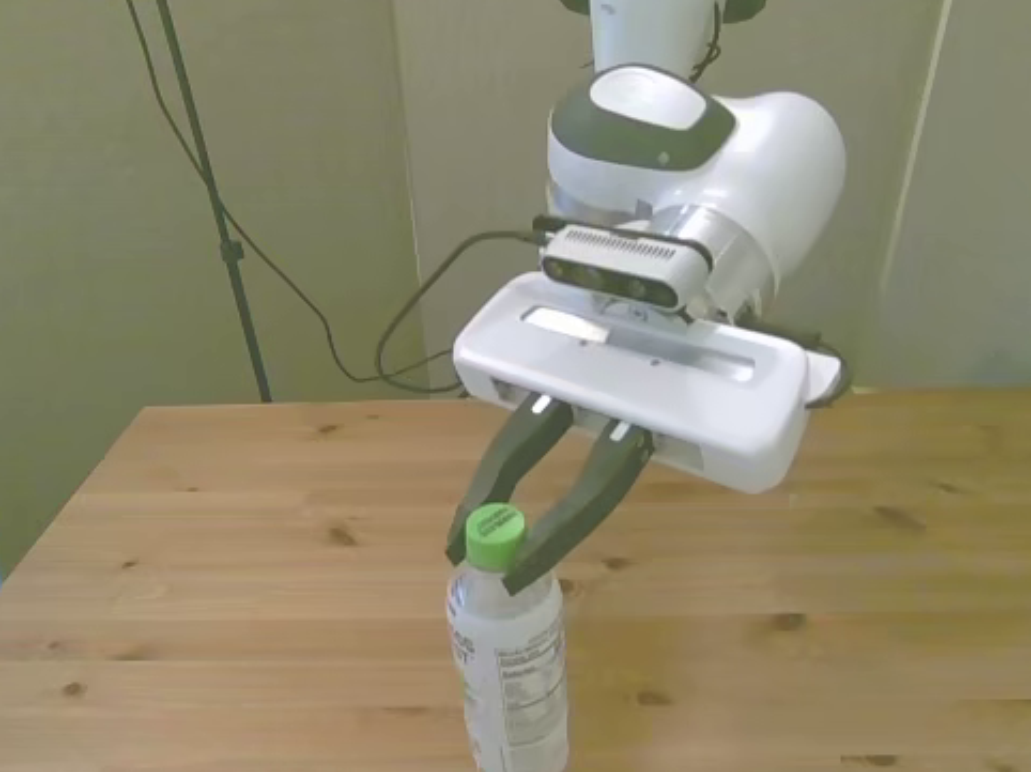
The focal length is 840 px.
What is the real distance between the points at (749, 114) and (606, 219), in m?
0.102
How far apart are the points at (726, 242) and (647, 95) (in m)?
0.111
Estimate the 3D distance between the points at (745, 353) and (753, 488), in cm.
6.9
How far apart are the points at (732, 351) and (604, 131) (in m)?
0.157
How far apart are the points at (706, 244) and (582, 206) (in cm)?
10.2
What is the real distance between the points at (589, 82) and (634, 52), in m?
0.169
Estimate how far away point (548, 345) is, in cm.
46.5
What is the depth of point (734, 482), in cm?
40.4
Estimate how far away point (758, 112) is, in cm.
49.8
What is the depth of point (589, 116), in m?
0.485
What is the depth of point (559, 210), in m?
0.538
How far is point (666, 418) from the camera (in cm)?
40.8
